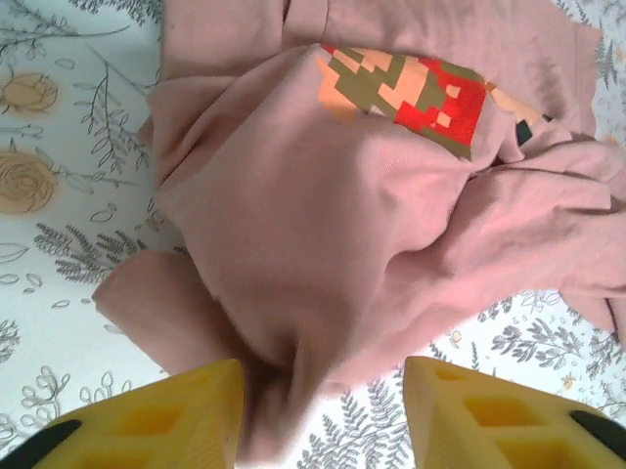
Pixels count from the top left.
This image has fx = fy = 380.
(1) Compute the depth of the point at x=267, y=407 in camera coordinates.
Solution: 11.2 centimeters
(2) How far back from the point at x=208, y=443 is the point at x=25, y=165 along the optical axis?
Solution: 9.1 centimeters
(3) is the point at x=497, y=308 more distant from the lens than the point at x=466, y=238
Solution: yes
